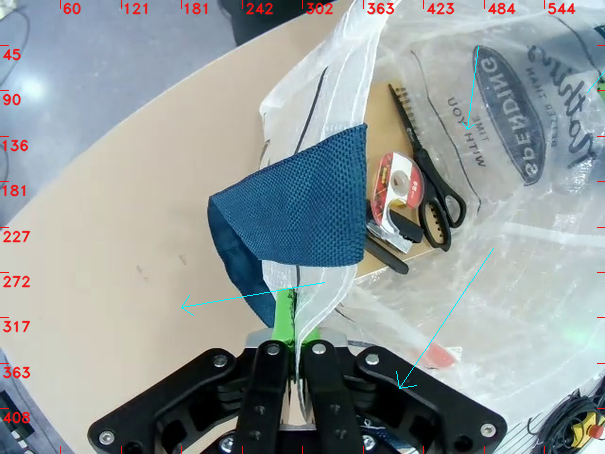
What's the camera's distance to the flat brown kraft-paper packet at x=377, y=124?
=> 0.385 metres
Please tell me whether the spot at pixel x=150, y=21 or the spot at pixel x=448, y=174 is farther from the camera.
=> The spot at pixel x=150, y=21
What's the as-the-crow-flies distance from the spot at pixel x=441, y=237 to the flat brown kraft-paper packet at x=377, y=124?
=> 0.153 metres
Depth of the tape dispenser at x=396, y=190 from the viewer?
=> 0.354 metres
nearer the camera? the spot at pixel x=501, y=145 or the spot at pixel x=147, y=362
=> The spot at pixel x=501, y=145
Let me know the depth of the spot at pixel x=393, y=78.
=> 0.372 metres
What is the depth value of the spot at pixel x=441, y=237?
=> 0.378 metres
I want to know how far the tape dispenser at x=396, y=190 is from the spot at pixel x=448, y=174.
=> 0.077 metres
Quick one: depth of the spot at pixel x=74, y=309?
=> 0.384 metres
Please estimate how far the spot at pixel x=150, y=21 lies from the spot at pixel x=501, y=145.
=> 1.577 metres
